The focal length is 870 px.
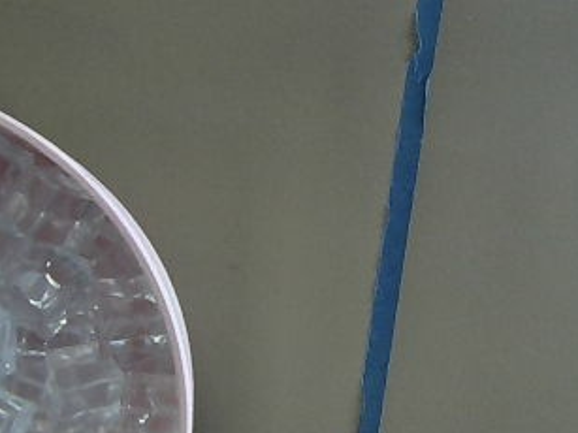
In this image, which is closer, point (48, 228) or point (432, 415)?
point (48, 228)

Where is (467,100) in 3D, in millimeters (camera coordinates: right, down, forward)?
(71, -46, 343)

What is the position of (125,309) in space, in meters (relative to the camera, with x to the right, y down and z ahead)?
(-0.056, 0.032, 0.306)

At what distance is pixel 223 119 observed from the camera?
13.97 inches

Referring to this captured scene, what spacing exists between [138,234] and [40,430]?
0.090 m

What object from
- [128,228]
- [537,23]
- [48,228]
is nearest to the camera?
[128,228]

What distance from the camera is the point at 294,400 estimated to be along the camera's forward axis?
1.172ft

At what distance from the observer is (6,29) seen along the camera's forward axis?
1.192 feet

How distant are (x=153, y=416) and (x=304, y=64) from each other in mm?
146

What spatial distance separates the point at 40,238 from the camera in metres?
0.306

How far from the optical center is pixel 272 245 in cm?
35.5

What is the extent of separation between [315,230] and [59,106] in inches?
4.47

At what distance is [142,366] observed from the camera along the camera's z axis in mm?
309

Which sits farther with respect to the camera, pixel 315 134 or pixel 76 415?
pixel 315 134

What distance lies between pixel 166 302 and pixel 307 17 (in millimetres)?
141

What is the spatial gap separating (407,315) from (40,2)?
192 millimetres

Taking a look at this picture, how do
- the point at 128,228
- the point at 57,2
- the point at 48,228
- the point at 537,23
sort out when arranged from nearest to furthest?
the point at 128,228 < the point at 48,228 < the point at 537,23 < the point at 57,2

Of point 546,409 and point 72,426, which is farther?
point 546,409

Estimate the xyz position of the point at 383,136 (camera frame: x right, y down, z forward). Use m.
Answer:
(0.038, -0.032, 0.348)

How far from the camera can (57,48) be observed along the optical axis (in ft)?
1.185

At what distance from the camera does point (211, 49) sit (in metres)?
0.354

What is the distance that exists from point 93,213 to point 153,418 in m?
0.074

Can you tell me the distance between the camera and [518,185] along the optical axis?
0.342 meters
